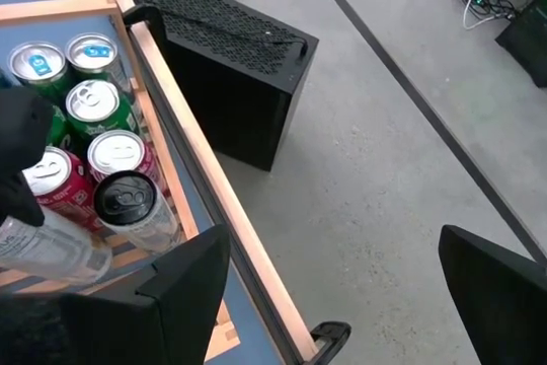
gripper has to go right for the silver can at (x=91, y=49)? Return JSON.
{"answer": false}
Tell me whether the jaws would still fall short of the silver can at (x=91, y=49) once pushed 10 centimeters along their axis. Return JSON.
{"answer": true}
